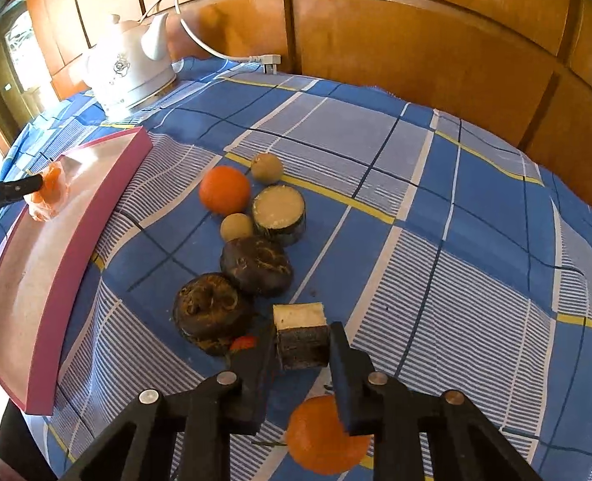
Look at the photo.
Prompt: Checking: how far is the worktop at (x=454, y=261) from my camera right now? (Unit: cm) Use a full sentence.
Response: The distance between the lens and the worktop at (x=454, y=261) is 16.3 cm.

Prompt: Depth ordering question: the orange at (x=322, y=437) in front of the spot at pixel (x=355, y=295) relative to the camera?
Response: Yes

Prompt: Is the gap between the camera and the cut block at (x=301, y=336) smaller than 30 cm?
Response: Yes

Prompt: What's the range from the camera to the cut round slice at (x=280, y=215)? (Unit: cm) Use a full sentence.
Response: Measured from the camera, the cut round slice at (x=280, y=215) is 16.3 cm away.

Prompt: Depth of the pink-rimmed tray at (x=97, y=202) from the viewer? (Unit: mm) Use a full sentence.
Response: From the lens, the pink-rimmed tray at (x=97, y=202) is about 175 mm away.

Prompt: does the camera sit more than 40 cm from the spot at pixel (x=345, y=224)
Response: No

